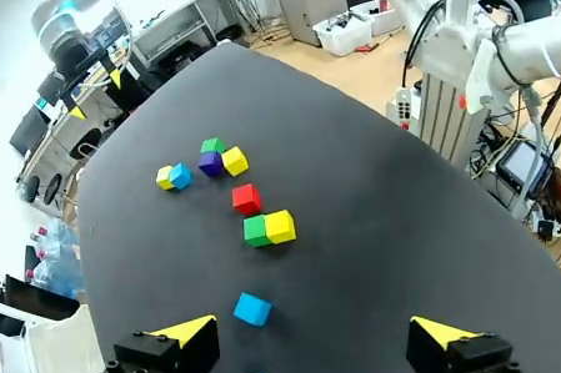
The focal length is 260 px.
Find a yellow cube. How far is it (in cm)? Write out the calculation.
Pixel: (279, 222)
Opposite edges: (276, 212), (283, 241)
Size in pixels = sqrt((283 - 276)**2 + (241 - 212)**2) = 30 px
Actual size ~ 3.8 cm
Distance from the camera = focal length * actual size / size in pixels = 260 * 3.8 / 30 = 32.9 cm
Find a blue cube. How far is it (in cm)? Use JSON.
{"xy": [251, 310], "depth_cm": 29.1}
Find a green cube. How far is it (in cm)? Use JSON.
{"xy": [254, 225], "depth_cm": 33.5}
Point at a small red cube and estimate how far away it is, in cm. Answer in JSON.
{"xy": [245, 195], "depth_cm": 35.7}
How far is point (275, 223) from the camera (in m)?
0.329
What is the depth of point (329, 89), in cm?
45.3
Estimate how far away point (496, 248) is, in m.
0.275
